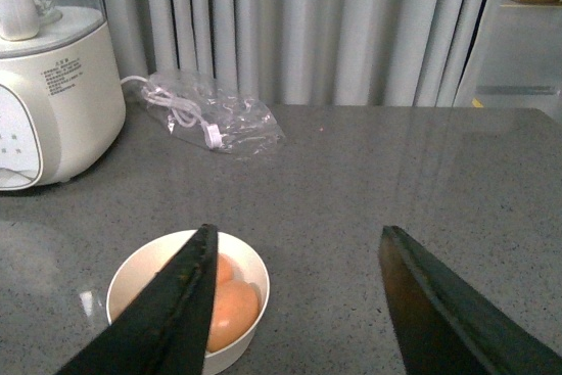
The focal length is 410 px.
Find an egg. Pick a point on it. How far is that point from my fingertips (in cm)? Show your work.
Where the fingertips would meet: pixel (291, 236), depth ~ 10.0 cm
Egg: pixel (234, 316), depth ~ 28.5 cm
Forward = object depth - fingertip depth = 28.5 - 10.0 = 18.5 cm
Right of the fingertips ~ -2.5 cm
Down from the fingertips ~ 9.8 cm
Straight-line distance = sqrt(forward**2 + right**2 + down**2) = sqrt(18.5**2 + (-2.5)**2 + 9.8**2) = 21.1 cm
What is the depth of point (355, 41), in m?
0.64
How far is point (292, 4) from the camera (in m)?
0.62
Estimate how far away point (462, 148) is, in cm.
56.4
